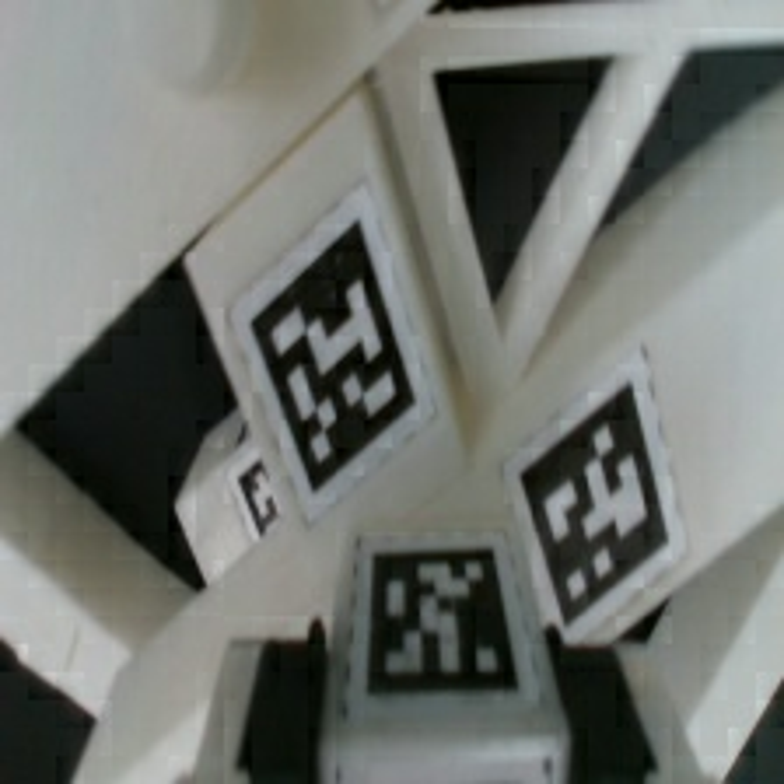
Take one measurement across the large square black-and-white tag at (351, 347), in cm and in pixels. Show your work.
Actual span ≈ 2.8 cm
Edge pixels: (255, 385), (409, 325)
Span in the image = √((409 - 255)² + (385 - 325)²) = 165 px
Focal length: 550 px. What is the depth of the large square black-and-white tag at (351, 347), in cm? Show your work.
Depth = focal length · actual span / span in the image = 550 · 2.8 / 165 = 9.3 cm
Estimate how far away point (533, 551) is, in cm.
10.7
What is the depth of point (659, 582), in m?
0.111
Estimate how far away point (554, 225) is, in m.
0.104
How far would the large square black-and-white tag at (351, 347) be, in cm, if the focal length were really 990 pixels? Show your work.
Depth = focal length · actual span / span in the image = 990 · 2.8 / 165 = 16.8 cm
